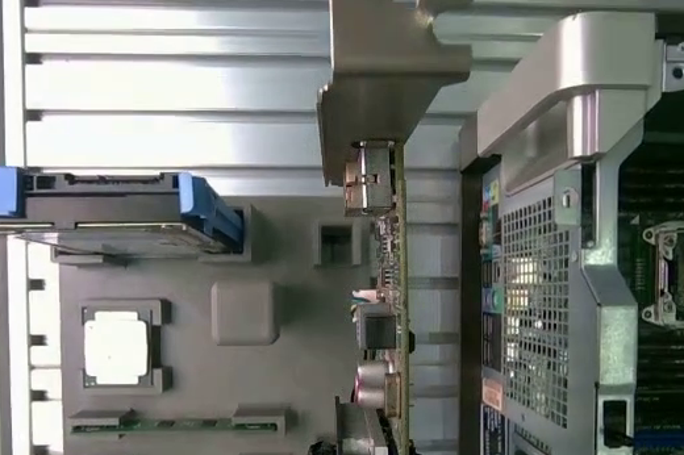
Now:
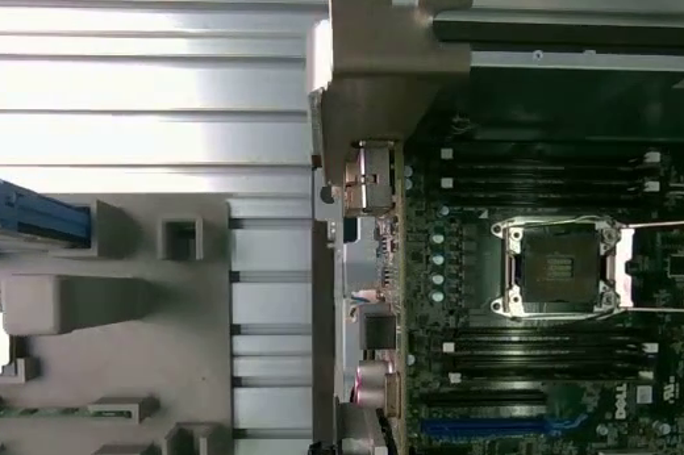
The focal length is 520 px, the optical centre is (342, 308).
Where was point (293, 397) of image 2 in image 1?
[437, 408]
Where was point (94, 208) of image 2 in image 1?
[247, 212]
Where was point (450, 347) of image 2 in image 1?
hidden
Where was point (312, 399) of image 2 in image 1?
[459, 409]
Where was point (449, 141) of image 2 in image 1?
hidden
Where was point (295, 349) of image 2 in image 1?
[436, 358]
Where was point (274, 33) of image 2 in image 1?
hidden
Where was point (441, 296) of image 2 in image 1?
hidden
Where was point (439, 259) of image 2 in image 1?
hidden
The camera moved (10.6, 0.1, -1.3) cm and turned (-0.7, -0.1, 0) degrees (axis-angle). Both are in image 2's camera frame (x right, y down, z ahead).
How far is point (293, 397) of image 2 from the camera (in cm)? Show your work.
In image 1: (437, 408)
Lens distortion: small
With the camera's turn undone = (437, 408) rotated by (0.7, 0.1, 0) degrees = (438, 401)
Parallax in x = 438 - 293 = 145 px
Pixels from centre = 438 - 342 = 96 px
Depth = (focal length * move right - pixels from centre * move ahead) / parallax = (520 * 10.6 - 96 * (-1.3)) / 145 = (5512 - (-124.8)) / 145 = 5636.8 / 145 = 38.9 cm
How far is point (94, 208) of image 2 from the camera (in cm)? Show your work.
In image 1: (247, 212)
Lens distortion: small
With the camera's turn undone = (247, 212) rotated by (0.7, 0.1, 0) degrees = (248, 205)
Parallax in x = 248 - 94 = 154 px
Pixels from centre = 248 - 342 = -94 px
Depth = (focal length * move right - pixels from centre * move ahead) / parallax = (520 * 10.6 - (-94) * (-1.3)) / 154 = (5512 - 122.2) / 154 = 5389.8 / 154 = 35.0 cm
